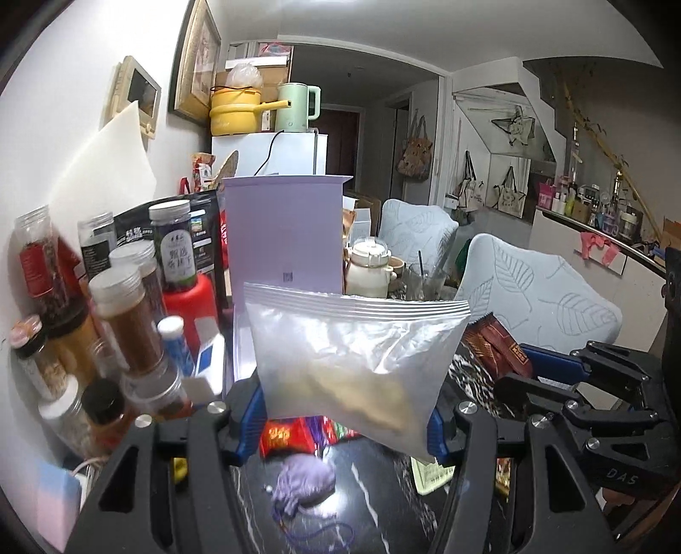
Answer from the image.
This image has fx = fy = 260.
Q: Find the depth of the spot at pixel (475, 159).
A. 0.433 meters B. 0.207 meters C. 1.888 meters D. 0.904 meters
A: C
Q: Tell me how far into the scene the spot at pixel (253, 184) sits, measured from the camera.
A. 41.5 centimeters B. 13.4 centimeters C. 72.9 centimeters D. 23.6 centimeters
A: A
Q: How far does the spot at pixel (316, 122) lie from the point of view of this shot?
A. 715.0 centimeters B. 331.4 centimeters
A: B
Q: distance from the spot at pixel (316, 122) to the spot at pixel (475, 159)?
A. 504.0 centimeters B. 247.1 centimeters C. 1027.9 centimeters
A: B
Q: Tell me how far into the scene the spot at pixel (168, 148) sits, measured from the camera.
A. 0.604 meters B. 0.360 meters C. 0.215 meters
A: A
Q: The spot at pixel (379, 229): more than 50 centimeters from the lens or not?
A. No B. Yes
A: B
